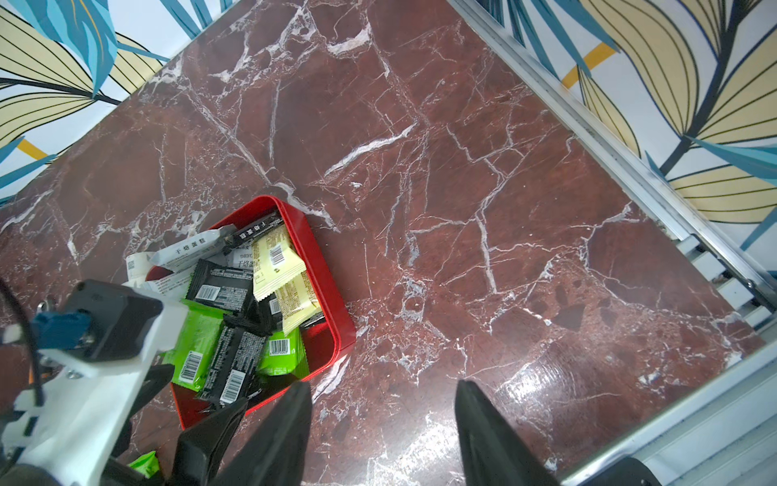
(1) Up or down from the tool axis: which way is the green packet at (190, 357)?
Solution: down
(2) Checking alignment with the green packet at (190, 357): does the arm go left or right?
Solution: left
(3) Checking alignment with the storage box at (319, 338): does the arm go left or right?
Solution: left
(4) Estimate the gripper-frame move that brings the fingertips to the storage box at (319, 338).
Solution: left by 7.4 cm; down by 15.1 cm; forward by 17.4 cm
